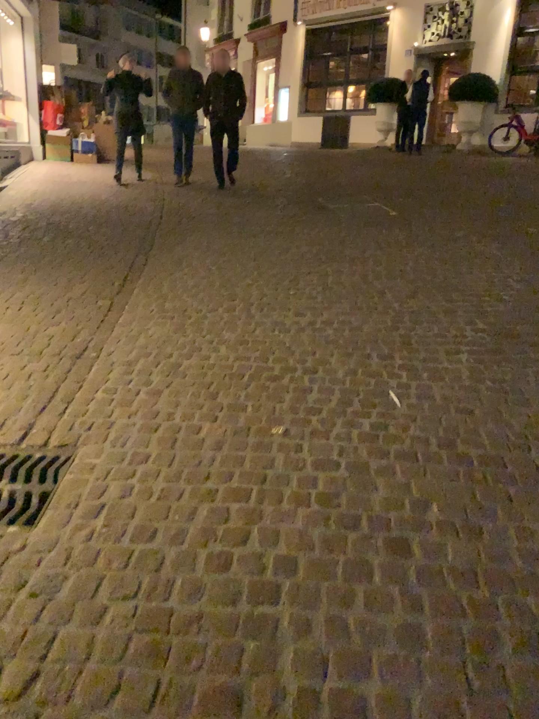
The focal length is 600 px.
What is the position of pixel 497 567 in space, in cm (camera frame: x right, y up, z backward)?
(70, -66, -182)

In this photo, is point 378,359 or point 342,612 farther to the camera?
point 378,359

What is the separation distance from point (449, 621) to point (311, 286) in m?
3.01

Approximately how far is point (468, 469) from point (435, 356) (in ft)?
3.57

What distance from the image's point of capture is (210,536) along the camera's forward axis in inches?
77.2

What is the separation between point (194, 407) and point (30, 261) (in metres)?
2.67

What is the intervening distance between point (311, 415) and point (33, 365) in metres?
1.52

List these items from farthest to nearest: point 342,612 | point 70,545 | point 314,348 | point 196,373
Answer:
1. point 314,348
2. point 196,373
3. point 70,545
4. point 342,612

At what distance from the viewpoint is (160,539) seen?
1.96 m

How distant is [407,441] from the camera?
249cm

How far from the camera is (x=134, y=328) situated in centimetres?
364

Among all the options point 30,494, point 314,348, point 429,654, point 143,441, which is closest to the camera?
point 429,654

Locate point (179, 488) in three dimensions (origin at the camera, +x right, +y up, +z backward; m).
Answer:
(-0.33, -0.51, -2.21)

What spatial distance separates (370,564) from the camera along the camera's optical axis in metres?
1.84

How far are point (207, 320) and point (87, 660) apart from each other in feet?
8.07

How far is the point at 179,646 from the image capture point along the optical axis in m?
1.57

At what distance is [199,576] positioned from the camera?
5.91 ft

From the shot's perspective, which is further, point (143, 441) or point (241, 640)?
point (143, 441)

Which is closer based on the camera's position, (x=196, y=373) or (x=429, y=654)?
(x=429, y=654)

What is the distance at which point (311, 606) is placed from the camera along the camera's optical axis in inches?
66.5

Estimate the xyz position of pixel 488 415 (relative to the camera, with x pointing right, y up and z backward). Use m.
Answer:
(0.99, -0.29, -2.67)

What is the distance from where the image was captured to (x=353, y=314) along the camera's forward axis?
386 centimetres

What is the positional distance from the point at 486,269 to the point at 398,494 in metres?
3.07
